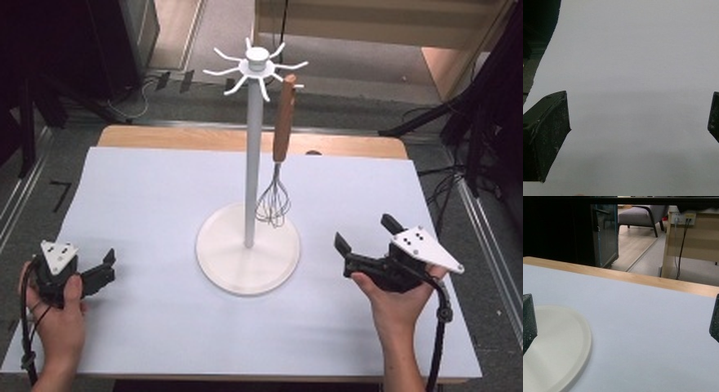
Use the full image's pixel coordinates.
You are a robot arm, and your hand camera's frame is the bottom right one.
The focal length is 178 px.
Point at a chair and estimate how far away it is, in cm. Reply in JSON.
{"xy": [644, 216], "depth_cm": 314.1}
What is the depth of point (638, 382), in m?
0.225
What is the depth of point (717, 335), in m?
0.089
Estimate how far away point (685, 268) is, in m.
2.093
